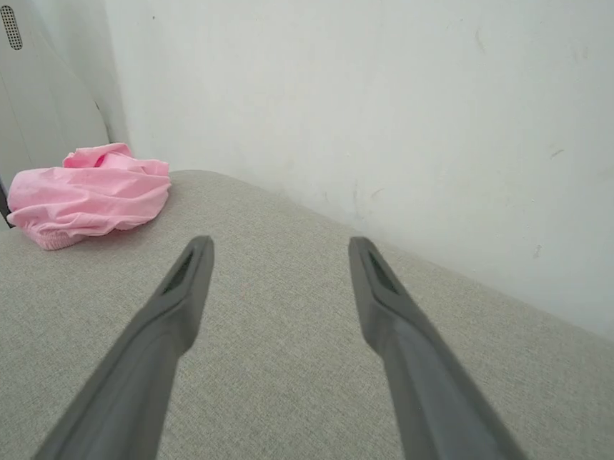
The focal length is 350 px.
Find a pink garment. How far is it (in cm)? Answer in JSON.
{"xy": [86, 198], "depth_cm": 36.7}
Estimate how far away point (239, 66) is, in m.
0.65
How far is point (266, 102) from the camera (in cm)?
64.0
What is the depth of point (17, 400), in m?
0.23
